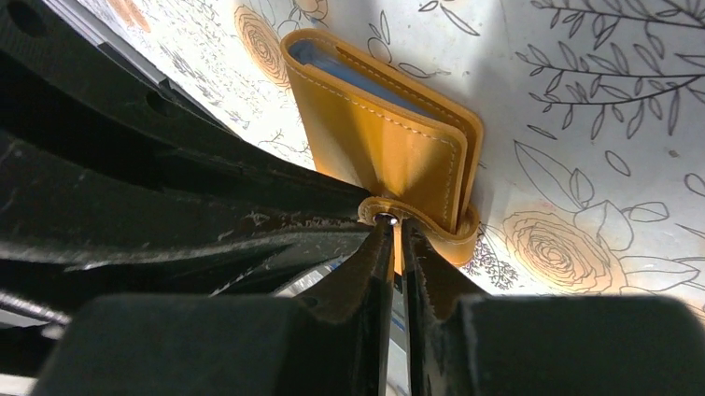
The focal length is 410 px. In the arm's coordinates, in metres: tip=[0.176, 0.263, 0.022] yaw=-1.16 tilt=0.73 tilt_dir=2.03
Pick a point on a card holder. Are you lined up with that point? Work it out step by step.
Card holder: at (394, 136)
Going straight down, the gripper lands at: (397, 226)
Offset right in the image ≈ -0.005 m
Offset up in the image ≈ 0.040 m
Image right, in the arm's axes = (cos(yaw), sin(yaw)) = (cos(-1.16), sin(-1.16)) = (0.399, -0.917)
Image up, in the arm's axes = (-sin(yaw), cos(yaw)) = (0.917, 0.399)
Move = offset right * image right + offset up * image up = -0.005 * (0.399, -0.917) + 0.040 * (0.917, 0.399) = (0.035, 0.021) m
New position = tip + move = (0.176, 0.263) + (0.035, 0.021) = (0.211, 0.284) m
Length of the move = sqrt(0.035^2 + 0.021^2) = 0.041 m
Lined up (within 0.02 m)? 0.041 >= 0.02, so no
